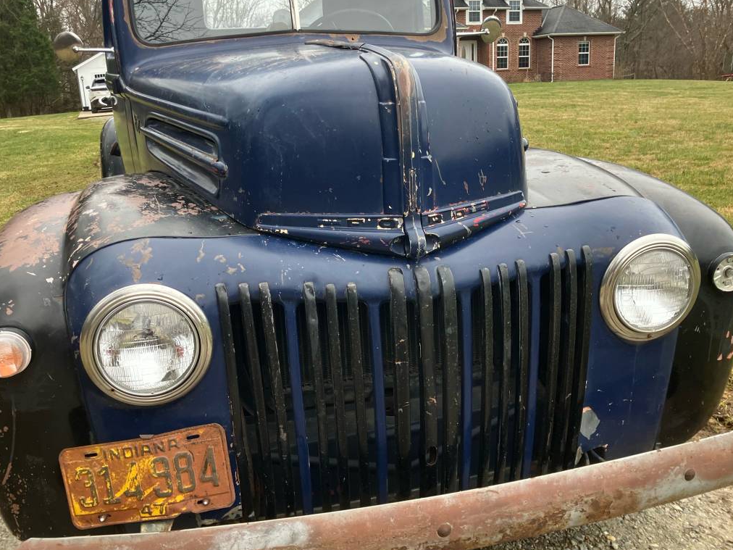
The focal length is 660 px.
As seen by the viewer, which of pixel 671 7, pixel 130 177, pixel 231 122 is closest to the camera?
pixel 231 122

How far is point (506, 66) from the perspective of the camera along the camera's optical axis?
41.5 meters

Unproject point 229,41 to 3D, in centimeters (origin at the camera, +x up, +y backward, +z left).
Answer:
(101, -286, 60)

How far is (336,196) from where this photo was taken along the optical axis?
1.81 meters

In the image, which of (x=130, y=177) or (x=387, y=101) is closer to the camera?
(x=387, y=101)

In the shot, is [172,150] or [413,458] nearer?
[413,458]

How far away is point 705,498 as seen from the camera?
8.58 feet

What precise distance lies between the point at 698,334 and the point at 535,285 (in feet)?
2.23

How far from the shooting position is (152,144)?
2835 millimetres

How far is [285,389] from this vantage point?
177 centimetres

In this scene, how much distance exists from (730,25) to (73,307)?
5089 centimetres

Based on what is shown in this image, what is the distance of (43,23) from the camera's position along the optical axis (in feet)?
132

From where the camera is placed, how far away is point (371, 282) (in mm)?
1701

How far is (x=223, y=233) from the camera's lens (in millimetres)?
1797

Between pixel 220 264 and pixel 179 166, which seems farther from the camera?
pixel 179 166

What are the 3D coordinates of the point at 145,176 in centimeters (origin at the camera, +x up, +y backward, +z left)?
(37, -248, 84)

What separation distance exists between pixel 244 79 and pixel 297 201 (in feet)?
1.65

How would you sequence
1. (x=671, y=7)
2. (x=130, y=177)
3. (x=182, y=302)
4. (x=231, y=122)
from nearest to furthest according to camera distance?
1. (x=182, y=302)
2. (x=231, y=122)
3. (x=130, y=177)
4. (x=671, y=7)

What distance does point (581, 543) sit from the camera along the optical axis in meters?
2.37

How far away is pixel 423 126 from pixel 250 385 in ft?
2.77

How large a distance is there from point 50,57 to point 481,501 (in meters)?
41.1

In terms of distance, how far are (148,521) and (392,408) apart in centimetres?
71

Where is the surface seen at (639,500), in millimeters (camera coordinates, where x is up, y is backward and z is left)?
(-532, -1602, -645)
